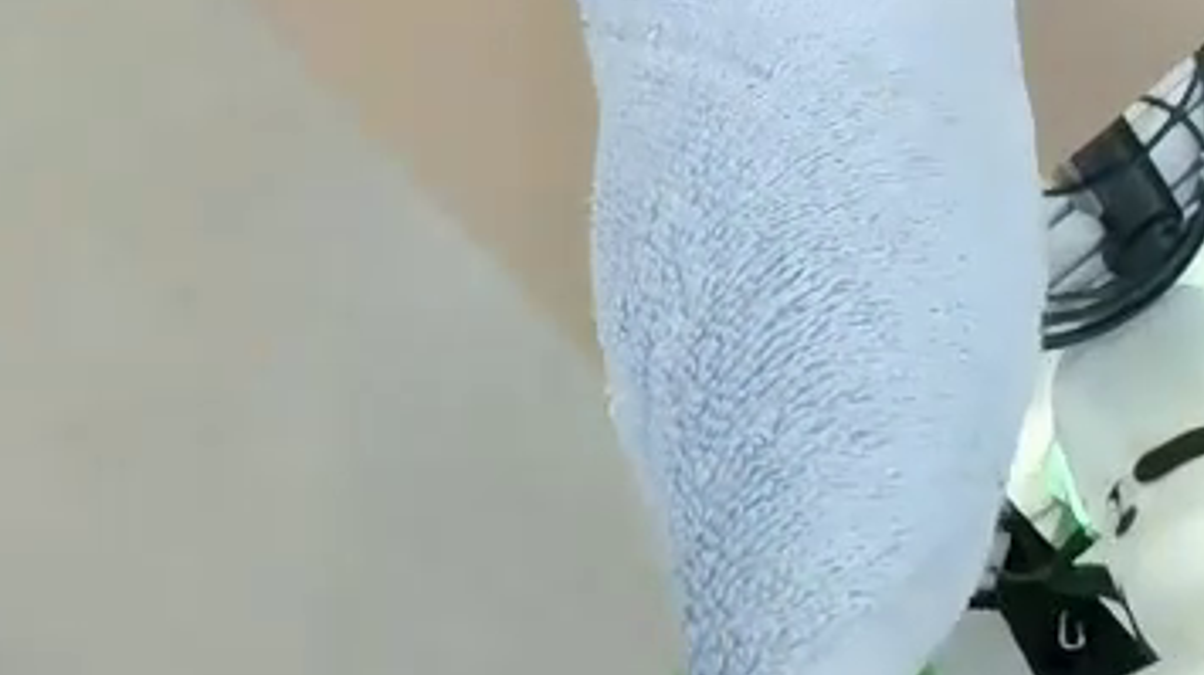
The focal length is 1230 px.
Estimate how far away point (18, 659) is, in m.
2.039
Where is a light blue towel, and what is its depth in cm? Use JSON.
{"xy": [815, 174], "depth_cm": 13.7}
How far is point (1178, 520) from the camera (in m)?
0.507
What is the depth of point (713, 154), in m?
0.143
